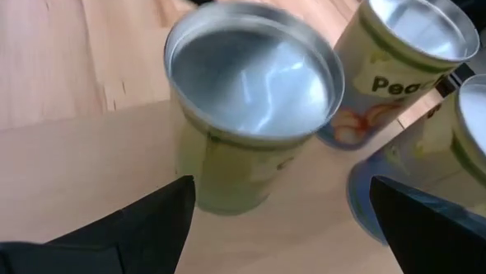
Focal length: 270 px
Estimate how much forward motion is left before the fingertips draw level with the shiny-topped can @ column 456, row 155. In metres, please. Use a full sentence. The shiny-topped can @ column 456, row 155 lies ahead of the gripper tips, along the gripper axis, by 0.008 m.
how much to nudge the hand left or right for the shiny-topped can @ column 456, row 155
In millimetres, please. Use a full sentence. Relative to the jaws, the side-to-side position of the shiny-topped can @ column 456, row 155 is 73 mm to the right.
